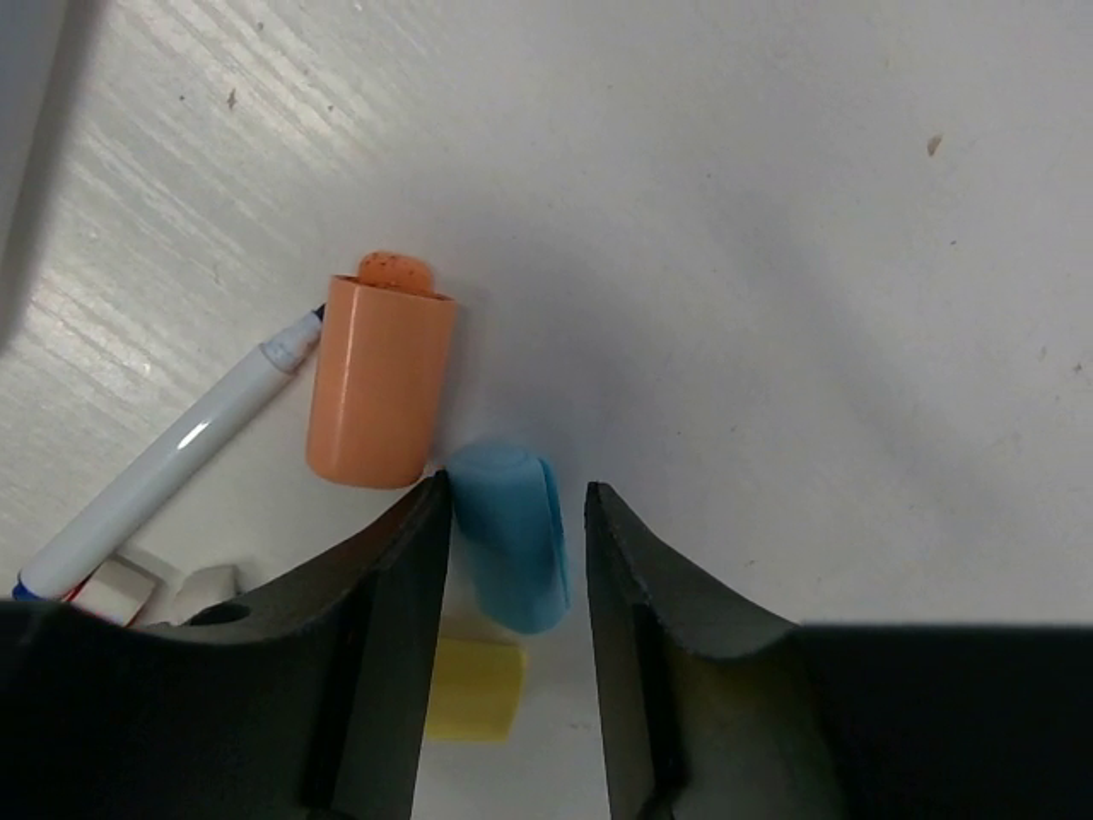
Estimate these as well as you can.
1. A gripper sweeps horizontally across the image from the right edge to the left edge. Which does it pass first, the pen at 267,368 or the opaque light blue cap at 502,486?
A. the opaque light blue cap
B. the pen
A
2. Which way could the opaque light blue cap at 502,486 slide in the image and risk hitting the pen at 267,368, left or right?
A. left
B. right
A
